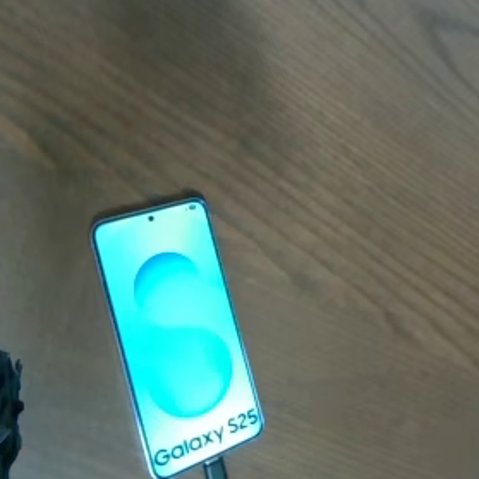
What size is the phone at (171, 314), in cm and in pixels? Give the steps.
Physical size ≈ 14.6 cm
Endpoints: (143, 208), (210, 459)
Apparent size = √((210 - 143)² + (459 - 208)²) = 260 px
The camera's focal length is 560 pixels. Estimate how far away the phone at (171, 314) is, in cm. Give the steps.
Depth = focal length × physical size / apparent size = 560 × 14.6 / 260 = 31.4 cm
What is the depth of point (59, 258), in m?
0.30
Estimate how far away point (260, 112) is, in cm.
37.3
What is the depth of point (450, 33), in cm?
47.0
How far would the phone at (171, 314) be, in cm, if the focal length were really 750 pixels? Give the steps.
Depth = focal length × physical size / apparent size = 750 × 14.6 / 260 = 42.1 cm
